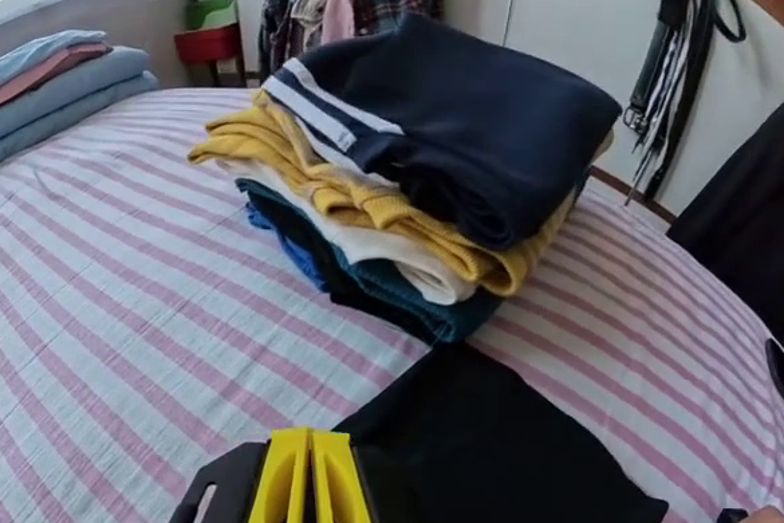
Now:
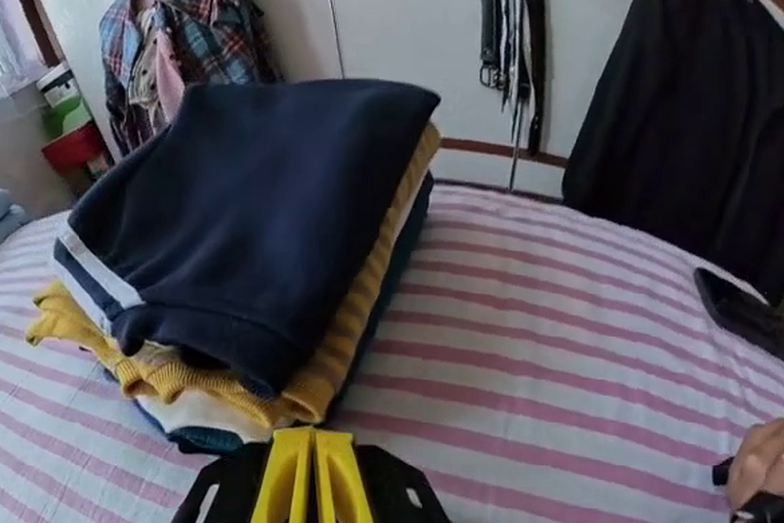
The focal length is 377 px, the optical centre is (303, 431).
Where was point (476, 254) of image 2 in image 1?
[610, 244]
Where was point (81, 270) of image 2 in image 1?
[316, 97]
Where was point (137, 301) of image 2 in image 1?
[394, 129]
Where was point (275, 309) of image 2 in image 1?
[521, 183]
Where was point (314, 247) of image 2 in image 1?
[543, 160]
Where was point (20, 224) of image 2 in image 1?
[150, 88]
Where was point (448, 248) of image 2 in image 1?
[589, 231]
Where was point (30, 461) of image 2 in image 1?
[146, 272]
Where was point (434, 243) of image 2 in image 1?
[578, 223]
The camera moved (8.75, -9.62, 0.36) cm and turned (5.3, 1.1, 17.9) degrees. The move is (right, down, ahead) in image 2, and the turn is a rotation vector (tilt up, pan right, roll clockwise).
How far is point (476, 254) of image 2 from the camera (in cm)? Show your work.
In image 1: (610, 244)
Lens distortion: too large to triangulate
Estimated depth ~ 33.2 cm
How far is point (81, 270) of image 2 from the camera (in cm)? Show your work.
In image 1: (316, 97)
Lens distortion: too large to triangulate
Estimated depth ~ 22.3 cm
